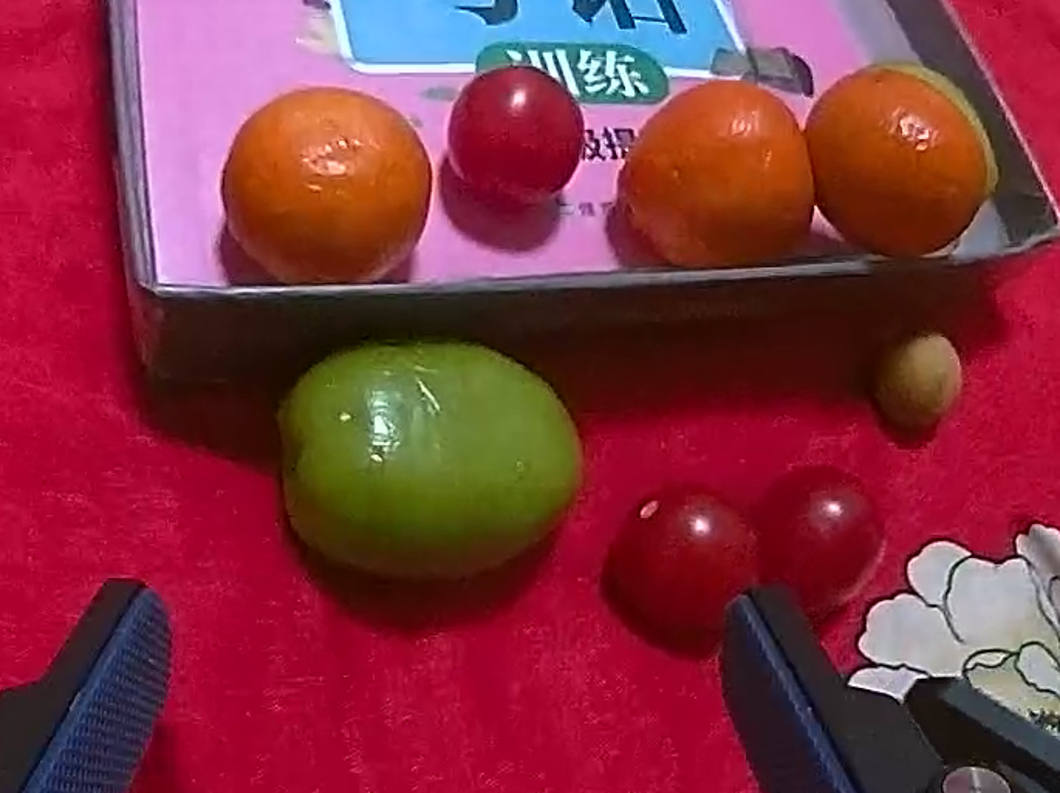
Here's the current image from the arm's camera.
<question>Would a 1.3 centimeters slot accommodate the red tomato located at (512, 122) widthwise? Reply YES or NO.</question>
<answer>NO</answer>
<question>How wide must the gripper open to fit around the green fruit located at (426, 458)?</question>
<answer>The span of the green fruit located at (426, 458) from edge to edge is 5.2 centimeters.</answer>
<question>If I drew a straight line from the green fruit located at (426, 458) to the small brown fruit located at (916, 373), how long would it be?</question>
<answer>Measured in 3D, the distance from the green fruit located at (426, 458) to the small brown fruit located at (916, 373) is 12.7 centimeters.</answer>
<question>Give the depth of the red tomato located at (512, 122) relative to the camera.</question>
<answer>From where the picture was taken, the red tomato located at (512, 122) is about 18.5 centimeters away.</answer>
